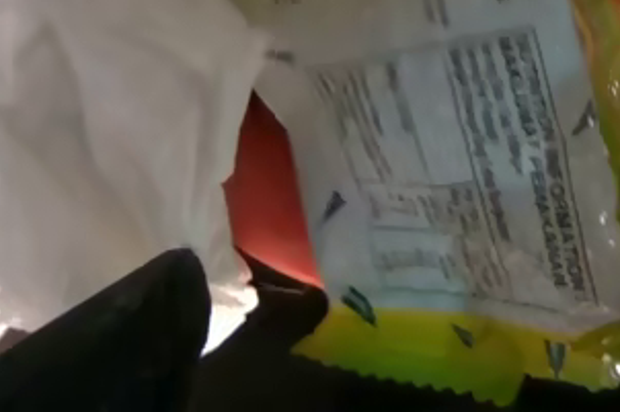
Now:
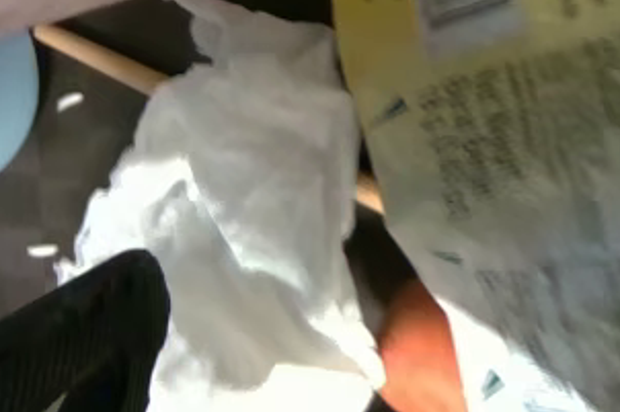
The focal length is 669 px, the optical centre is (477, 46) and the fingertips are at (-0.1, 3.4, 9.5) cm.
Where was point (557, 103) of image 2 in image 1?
out of view
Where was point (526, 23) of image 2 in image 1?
out of view
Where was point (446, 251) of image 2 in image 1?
[276, 49]
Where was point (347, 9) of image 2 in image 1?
out of view
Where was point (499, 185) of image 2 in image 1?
out of view
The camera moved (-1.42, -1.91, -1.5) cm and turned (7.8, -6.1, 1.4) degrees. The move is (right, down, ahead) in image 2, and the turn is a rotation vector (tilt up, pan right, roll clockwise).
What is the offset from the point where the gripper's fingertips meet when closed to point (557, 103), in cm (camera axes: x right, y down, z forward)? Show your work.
In image 1: out of view, so can't triangulate
Depth by eye ≈ 9.3 cm
Right of the camera = (x - centre x) × depth / focal length = (557 - 477) × 9.3 / 669 = 1.1 cm
Down from the camera = (y - centre y) × depth / focal length = (103 - 46) × 9.3 / 669 = 0.8 cm
From the fingertips = (right, down, depth) - fingertips = (1.1, 0.8, 9.3) - (-0.1, 3.4, 9.5) = (1.2, -2.6, -0.2) cm
Between the fingers? no
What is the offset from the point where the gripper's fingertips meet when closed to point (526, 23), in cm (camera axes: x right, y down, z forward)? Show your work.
In image 1: out of view, so can't triangulate
Depth by eye ≈ 9.5 cm
Right of the camera = (x - centre x) × depth / focal length = (526 - 477) × 9.5 / 669 = 0.7 cm
Down from the camera = (y - centre y) × depth / focal length = (23 - 46) × 9.5 / 669 = -0.3 cm
From the fingertips = (right, down, depth) - fingertips = (0.7, -0.3, 9.5) - (-0.1, 3.4, 9.5) = (0.8, -3.7, 0.0) cm
Between the fingers? no
